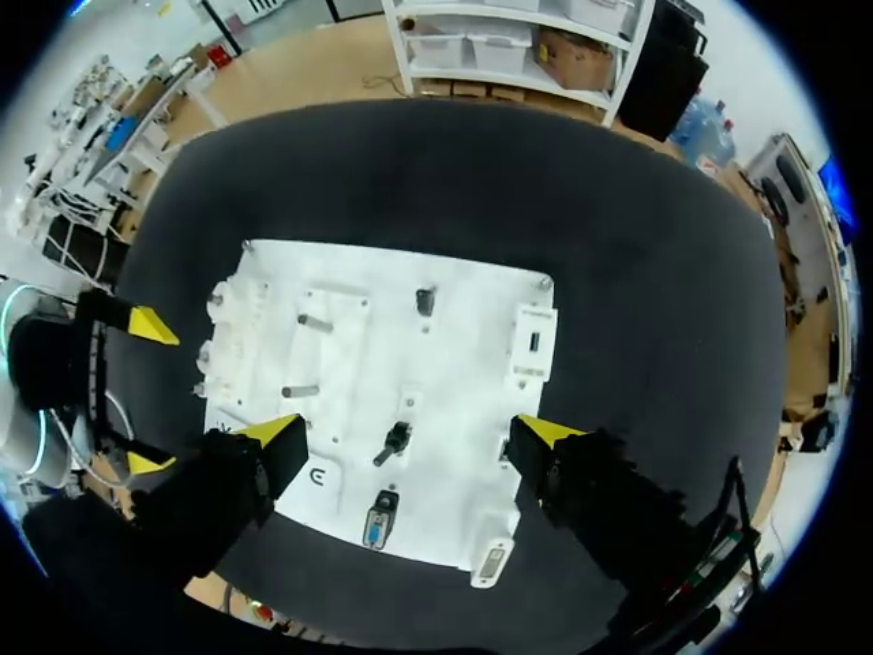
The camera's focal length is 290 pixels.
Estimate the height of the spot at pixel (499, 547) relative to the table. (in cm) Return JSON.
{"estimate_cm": 6.0}
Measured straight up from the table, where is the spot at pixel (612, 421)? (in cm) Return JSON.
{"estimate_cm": 0.0}
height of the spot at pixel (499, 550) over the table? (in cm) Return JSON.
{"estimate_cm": 6.0}
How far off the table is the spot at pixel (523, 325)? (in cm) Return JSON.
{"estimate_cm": 2.4}
